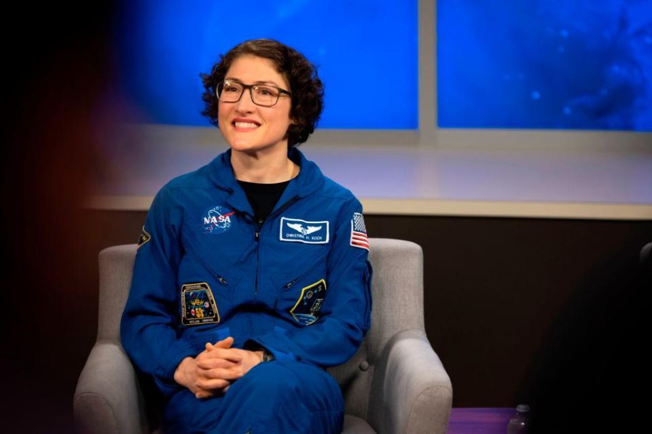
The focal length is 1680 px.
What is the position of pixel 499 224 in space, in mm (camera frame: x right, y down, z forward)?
(526, 22, 5102)

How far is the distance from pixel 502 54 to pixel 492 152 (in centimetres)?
51

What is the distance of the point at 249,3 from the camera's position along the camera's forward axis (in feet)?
24.7

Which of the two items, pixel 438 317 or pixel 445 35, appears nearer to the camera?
pixel 438 317

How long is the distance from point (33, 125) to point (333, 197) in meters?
2.50

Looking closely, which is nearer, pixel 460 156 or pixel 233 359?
pixel 233 359

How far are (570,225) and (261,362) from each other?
1.94m

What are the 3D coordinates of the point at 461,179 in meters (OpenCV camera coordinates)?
(0.47, -0.13, 5.87)

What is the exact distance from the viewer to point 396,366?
3.62 meters

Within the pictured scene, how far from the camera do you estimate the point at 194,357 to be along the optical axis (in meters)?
3.51

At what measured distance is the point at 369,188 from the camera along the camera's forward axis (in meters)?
5.47

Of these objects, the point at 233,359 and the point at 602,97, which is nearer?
the point at 233,359

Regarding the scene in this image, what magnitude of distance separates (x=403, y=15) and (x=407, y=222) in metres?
2.62

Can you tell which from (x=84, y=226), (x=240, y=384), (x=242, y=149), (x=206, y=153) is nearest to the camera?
(x=84, y=226)

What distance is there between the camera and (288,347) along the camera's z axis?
3.45 m

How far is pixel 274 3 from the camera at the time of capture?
7.54m

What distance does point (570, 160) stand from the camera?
6965 millimetres

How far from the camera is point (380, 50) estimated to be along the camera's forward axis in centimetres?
763

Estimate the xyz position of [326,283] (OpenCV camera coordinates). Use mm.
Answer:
(1, 150, 3803)

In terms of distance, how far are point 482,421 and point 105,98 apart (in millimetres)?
2743

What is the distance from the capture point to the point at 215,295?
3645 millimetres

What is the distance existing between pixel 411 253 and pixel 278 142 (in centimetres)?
46

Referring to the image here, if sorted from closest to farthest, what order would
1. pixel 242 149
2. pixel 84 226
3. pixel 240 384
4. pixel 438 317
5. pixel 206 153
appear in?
pixel 84 226 → pixel 240 384 → pixel 242 149 → pixel 438 317 → pixel 206 153
